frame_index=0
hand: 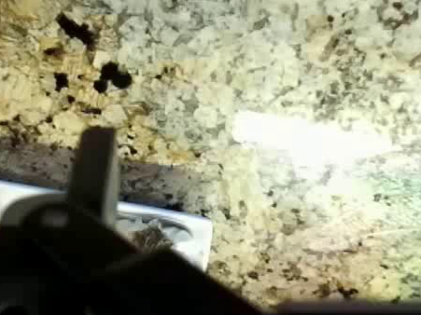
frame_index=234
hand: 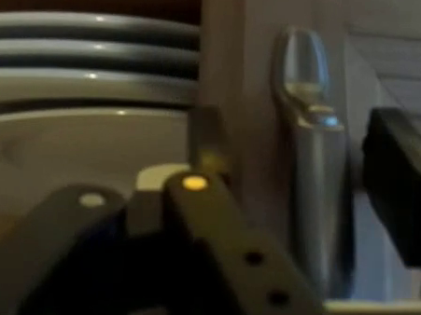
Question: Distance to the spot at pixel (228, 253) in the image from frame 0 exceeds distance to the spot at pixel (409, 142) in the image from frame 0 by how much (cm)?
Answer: From the camera, the spot at pixel (228, 253) in the image from frame 0 is more distant than the spot at pixel (409, 142) in the image from frame 0 by 7.1 cm.

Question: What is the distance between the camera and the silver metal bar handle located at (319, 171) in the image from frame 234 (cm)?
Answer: In camera coordinates, the silver metal bar handle located at (319, 171) in the image from frame 234 has a depth of 15.8 cm.

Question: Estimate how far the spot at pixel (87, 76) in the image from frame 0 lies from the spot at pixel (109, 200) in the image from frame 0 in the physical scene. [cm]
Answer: The straight-line distance between the spot at pixel (109, 200) in the image from frame 0 and the spot at pixel (87, 76) in the image from frame 0 is 34.0 cm.

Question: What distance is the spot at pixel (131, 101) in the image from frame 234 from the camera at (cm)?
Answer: Looking through the camera, the spot at pixel (131, 101) in the image from frame 234 is about 22.1 cm away.

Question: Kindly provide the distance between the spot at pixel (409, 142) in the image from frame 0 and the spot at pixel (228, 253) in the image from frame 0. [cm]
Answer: A straight line from the spot at pixel (409, 142) in the image from frame 0 to the spot at pixel (228, 253) in the image from frame 0 would be 16.3 cm long.

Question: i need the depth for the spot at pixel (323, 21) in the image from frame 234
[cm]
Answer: The spot at pixel (323, 21) in the image from frame 234 sits 19.0 cm from the camera.

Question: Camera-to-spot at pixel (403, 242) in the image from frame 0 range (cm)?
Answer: The spot at pixel (403, 242) in the image from frame 0 has a depth from the camera of 51.8 cm.

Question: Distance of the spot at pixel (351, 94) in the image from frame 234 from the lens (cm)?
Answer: The camera sees the spot at pixel (351, 94) in the image from frame 234 at a depth of 18.5 cm.

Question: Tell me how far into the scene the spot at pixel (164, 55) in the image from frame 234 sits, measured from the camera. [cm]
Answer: Measured from the camera, the spot at pixel (164, 55) in the image from frame 234 is 20.6 cm away.

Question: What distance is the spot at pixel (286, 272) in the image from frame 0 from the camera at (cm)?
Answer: From the lens, the spot at pixel (286, 272) in the image from frame 0 is about 54.5 cm away.

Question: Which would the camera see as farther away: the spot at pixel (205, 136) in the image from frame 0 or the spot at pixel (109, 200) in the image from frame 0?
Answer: Between the spot at pixel (205, 136) in the image from frame 0 and the spot at pixel (109, 200) in the image from frame 0, the more distant from the lens is the spot at pixel (205, 136) in the image from frame 0.

